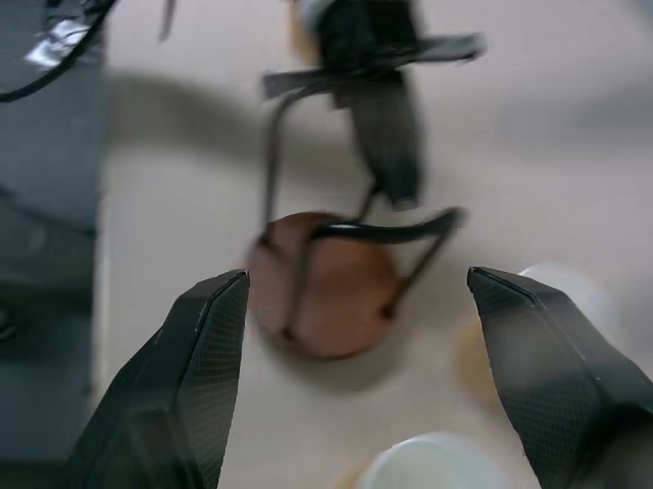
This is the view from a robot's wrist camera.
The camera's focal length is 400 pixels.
depth reading for the spot at pixel (522, 342)	7.8 centimeters
the spot at pixel (109, 399) observed depth	5.9 centimeters
depth to the spot at pixel (500, 366)	8.7 centimeters
the spot at pixel (130, 210) depth estimate	29.7 centimeters
the spot at pixel (189, 104) depth (from camera)	35.0 centimeters
viewer distance to the spot at pixel (583, 378)	6.2 centimeters
real distance the spot at pixel (590, 444) to the spot at pixel (583, 378)	1.0 centimeters
range to the spot at pixel (590, 444)	6.2 centimeters
